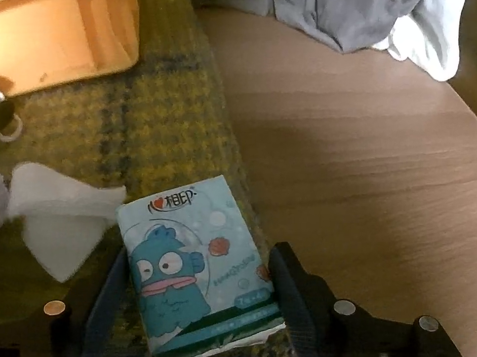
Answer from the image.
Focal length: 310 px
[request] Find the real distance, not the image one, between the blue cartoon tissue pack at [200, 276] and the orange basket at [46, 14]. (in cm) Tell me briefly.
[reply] ~24.6 cm
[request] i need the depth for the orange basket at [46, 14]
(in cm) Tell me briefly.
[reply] About 21.8 cm from the camera.
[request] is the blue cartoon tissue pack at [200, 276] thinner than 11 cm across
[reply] Yep.
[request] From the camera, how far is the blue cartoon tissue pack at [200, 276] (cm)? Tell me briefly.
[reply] Close to 10.4 cm.
